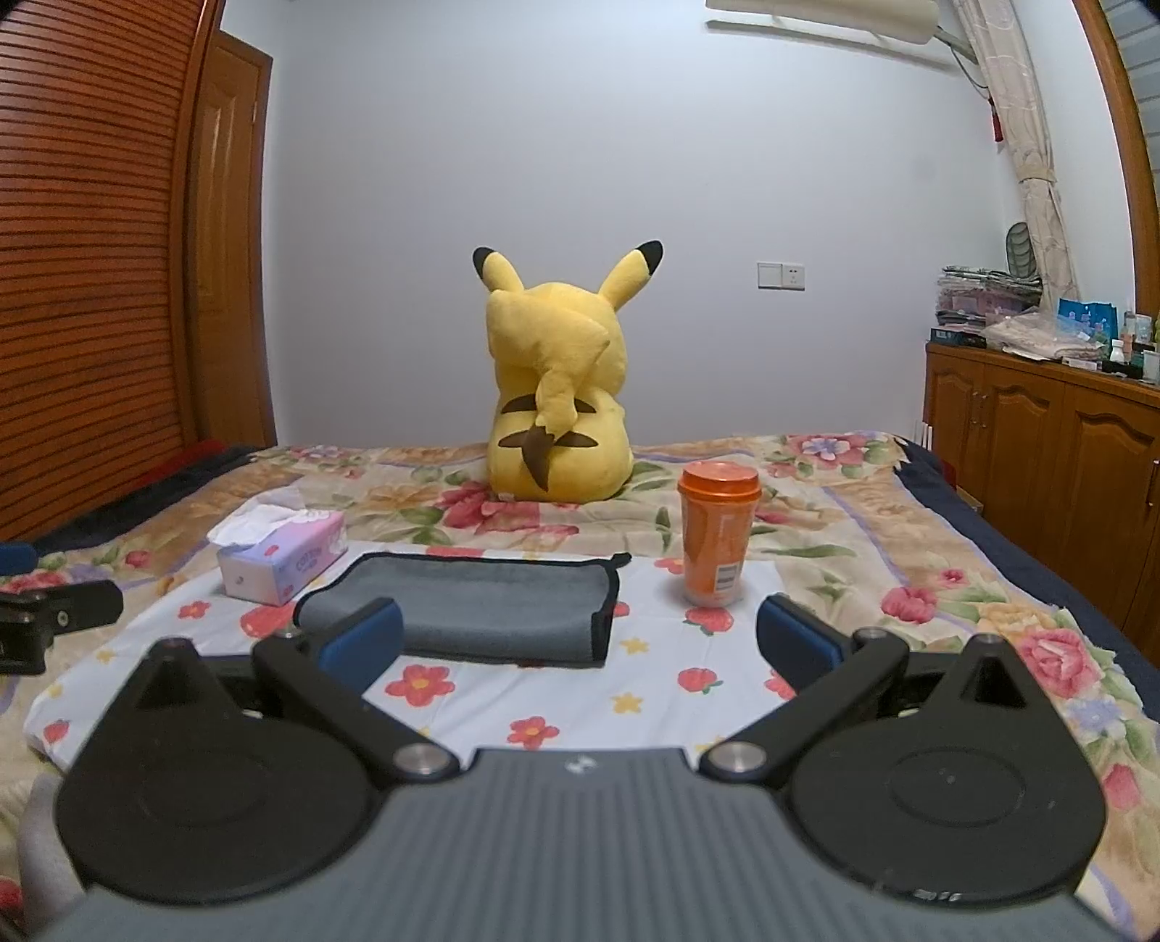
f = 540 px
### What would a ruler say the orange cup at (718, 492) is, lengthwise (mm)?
Around 149 mm

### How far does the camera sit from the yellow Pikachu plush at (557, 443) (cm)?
Around 84.4 cm

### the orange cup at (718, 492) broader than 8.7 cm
Nope

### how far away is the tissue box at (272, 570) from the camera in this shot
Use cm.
Around 50.0 cm

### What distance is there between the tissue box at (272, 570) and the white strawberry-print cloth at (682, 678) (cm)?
Around 42.9 cm

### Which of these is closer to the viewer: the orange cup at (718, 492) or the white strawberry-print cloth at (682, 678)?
The white strawberry-print cloth

